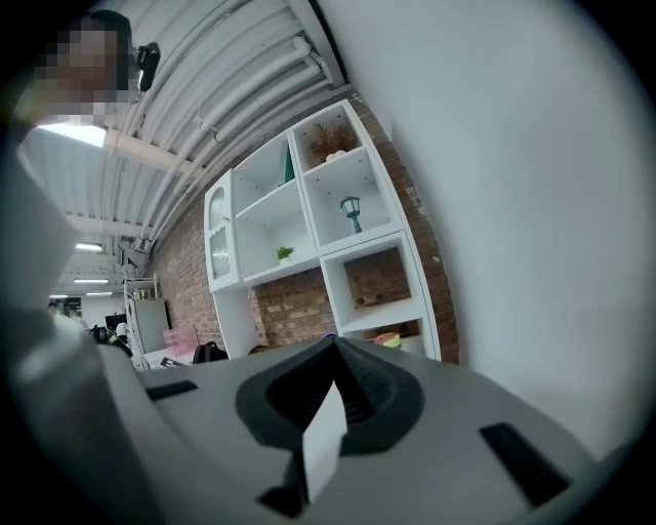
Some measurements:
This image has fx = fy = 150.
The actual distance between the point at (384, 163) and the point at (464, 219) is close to 57.5 centimetres.
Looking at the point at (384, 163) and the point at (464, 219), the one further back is the point at (384, 163).
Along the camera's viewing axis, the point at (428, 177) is 53.9 centimetres out.
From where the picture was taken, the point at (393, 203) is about 43.9 centimetres away.
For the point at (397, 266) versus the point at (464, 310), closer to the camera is the point at (464, 310).
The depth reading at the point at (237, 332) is 80.2 centimetres.
